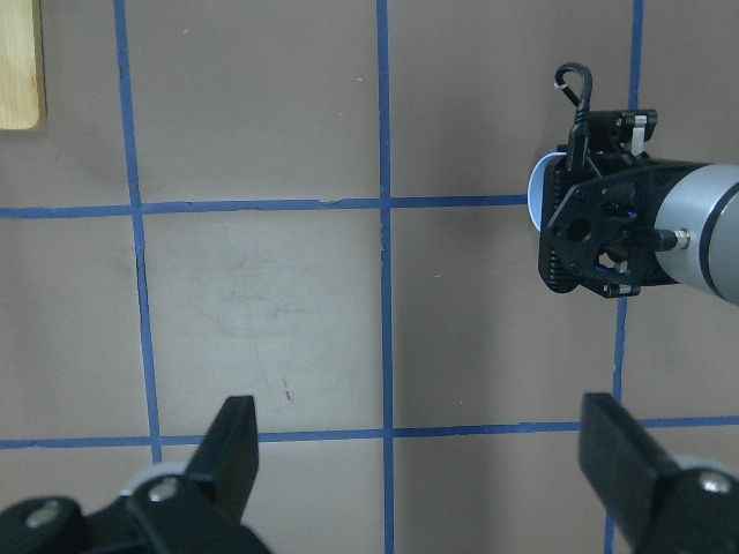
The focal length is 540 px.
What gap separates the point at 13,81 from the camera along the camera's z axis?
19.09 inches

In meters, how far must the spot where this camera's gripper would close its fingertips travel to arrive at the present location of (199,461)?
0.068

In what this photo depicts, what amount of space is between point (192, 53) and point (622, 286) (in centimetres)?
41.6

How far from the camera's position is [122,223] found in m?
0.514

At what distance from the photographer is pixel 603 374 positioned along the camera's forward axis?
0.554 metres

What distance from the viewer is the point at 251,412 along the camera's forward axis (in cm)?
13.8

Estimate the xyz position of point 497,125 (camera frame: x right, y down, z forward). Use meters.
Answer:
(0.112, -0.142, 0.512)

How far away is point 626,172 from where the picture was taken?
0.307 meters

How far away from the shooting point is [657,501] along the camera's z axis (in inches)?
4.14

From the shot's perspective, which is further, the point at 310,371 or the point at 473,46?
the point at 310,371

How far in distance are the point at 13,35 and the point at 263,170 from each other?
0.814 feet

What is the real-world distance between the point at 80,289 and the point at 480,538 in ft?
1.588

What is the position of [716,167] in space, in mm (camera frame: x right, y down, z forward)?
(182, -58, 290)

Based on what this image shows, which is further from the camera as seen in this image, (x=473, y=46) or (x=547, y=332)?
(x=547, y=332)

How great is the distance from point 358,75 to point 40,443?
0.483 metres

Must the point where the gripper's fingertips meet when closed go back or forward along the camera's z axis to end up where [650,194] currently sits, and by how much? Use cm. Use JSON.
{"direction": "forward", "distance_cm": 14.5}

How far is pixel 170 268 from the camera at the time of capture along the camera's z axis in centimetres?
52.2

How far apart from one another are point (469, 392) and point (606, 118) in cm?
30.0

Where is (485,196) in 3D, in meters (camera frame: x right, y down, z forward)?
(0.103, -0.076, 0.522)

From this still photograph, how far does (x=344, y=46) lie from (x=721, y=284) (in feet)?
1.229

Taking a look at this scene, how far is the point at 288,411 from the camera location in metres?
0.549

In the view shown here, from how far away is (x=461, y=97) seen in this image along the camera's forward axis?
50.7 centimetres

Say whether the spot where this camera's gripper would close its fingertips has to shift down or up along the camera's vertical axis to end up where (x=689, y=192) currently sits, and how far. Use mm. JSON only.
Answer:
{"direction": "up", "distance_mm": 83}

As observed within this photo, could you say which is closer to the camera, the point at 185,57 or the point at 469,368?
the point at 185,57

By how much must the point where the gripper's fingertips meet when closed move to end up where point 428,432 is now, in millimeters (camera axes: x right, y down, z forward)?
(40, 123, 398)
